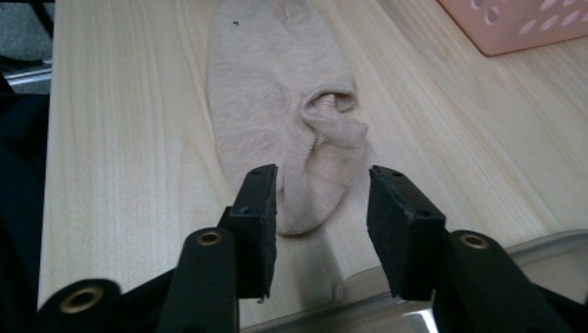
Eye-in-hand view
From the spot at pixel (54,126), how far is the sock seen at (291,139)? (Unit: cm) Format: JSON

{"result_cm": 13.0}

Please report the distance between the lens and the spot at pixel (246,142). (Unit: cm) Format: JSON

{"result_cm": 16.1}

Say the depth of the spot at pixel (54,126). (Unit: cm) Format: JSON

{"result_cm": 16.4}

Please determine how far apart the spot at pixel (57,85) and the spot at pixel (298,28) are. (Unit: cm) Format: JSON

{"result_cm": 15.4}

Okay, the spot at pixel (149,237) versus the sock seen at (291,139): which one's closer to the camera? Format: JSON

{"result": "spot at pixel (149,237)"}

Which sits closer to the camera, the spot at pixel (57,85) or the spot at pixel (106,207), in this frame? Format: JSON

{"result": "spot at pixel (106,207)"}

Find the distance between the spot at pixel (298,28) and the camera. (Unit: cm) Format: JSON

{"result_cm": 20.6}

